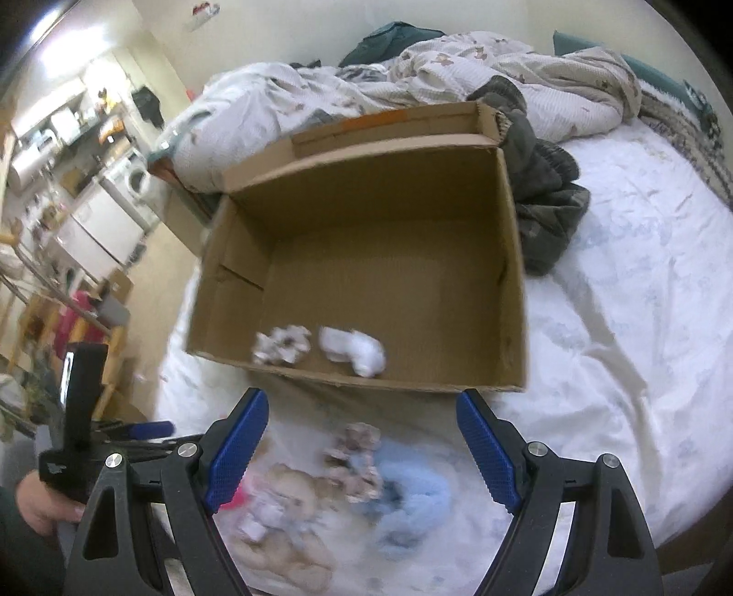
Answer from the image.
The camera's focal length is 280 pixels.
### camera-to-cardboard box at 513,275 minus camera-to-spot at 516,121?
-4.4 cm

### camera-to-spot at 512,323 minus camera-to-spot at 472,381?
-5.6 cm

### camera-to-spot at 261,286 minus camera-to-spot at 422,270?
5.7 cm

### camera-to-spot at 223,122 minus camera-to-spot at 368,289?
15.9 cm

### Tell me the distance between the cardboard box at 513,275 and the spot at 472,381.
10.7 cm

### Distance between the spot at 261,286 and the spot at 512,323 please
28.6 cm

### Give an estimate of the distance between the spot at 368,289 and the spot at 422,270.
6.0 cm

